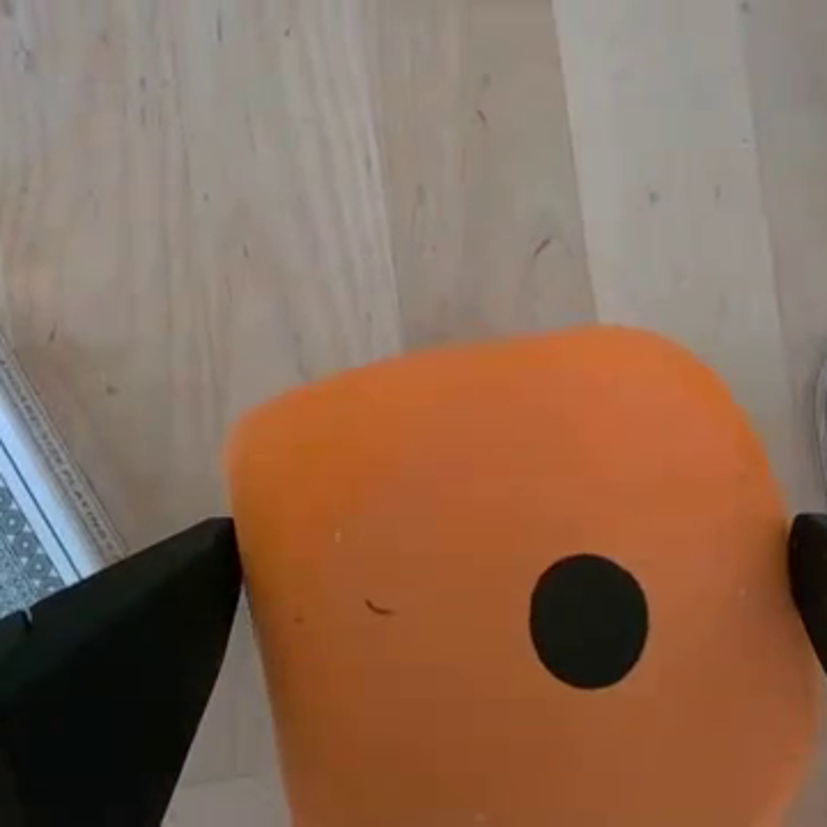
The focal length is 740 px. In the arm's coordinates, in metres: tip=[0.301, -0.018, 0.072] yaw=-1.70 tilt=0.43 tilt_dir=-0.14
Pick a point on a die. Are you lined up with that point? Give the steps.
Die: pixel (504, 609)
Spot straight below the gripper: (511, 543)
Offset right in the picture ≈ -0.002 m
Offset up in the picture ≈ -0.007 m
Picture right, in the arm's axes = (cos(yaw), sin(yaw)) = (cos(-1.70), sin(-1.70)) = (-0.129, -0.992)
Picture up, in the arm's axes = (-sin(yaw), cos(yaw)) = (0.992, -0.129)
Move = offset right × picture right + offset up × picture up = -0.002 × (-0.129, -0.992) + (-0.007) × (0.992, -0.129) = (-0.007, 0.003) m
Goal = tip + move = (0.301, -0.018) + (-0.007, 0.003) = (0.294, -0.015) m
Distance to move = √((-0.007)² + 0.003²) = 0.008 m
Lined up (within 0.02 m)? 0.008 < 0.02, so yes
